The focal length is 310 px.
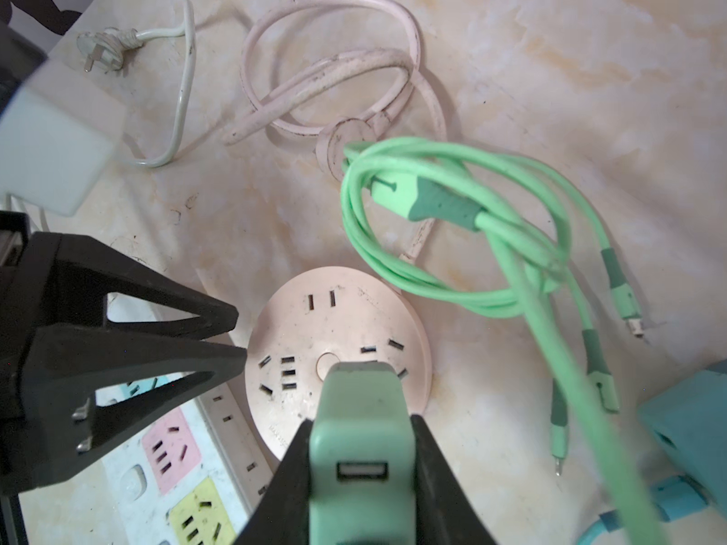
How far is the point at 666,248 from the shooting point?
0.150 metres

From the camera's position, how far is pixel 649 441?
0.469 feet

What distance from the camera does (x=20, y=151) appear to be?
0.073m

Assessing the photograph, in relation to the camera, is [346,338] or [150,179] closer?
[346,338]

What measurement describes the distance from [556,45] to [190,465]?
31.1 cm

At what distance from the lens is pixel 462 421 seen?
0.165 metres

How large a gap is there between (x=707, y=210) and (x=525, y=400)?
0.123 meters

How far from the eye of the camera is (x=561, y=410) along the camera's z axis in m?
0.149

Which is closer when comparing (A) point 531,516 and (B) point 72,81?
(B) point 72,81

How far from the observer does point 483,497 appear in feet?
0.520

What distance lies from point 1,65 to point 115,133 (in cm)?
2.2

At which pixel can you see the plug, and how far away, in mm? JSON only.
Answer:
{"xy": [361, 414], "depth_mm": 77}

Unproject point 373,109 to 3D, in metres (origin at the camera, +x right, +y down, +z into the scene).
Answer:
(0.006, -0.098, 0.191)

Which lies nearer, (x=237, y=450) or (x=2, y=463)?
(x=2, y=463)

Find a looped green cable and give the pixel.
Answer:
(457, 236)

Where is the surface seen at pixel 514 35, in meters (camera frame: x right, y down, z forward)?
(0.095, -0.139, 0.186)

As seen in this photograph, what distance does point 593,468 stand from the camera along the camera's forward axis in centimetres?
14.7

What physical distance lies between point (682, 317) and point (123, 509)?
311 mm

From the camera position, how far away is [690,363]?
14.3cm
